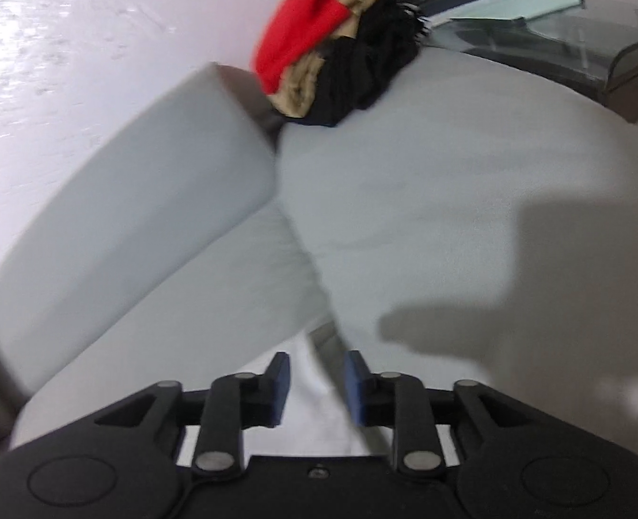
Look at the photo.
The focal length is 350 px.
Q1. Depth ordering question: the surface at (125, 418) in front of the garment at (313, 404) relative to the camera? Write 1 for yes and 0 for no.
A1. 1

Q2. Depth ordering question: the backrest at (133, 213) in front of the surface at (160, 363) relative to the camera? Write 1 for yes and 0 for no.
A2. 0

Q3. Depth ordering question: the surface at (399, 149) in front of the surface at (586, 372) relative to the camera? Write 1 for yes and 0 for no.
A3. 0

